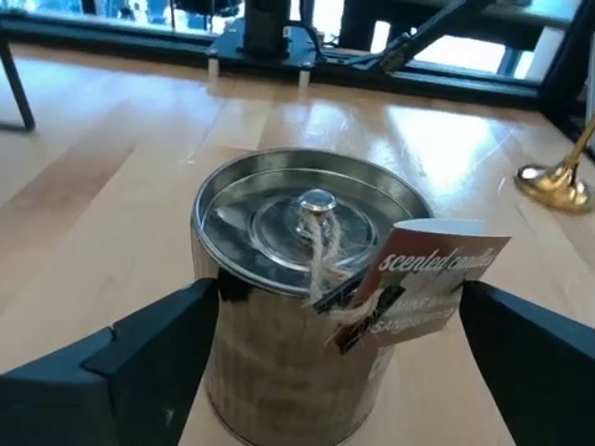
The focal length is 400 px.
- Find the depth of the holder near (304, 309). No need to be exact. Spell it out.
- Four inches.
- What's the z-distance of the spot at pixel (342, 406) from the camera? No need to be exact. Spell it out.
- Five inches.
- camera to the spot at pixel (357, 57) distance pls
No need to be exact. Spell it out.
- Nineteen inches.
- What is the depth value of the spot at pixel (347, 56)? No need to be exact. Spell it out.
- Twenty inches.
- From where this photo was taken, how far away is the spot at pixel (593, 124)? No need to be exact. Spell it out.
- Twelve inches.
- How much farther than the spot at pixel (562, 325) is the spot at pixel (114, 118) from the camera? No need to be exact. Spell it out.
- Eleven inches.
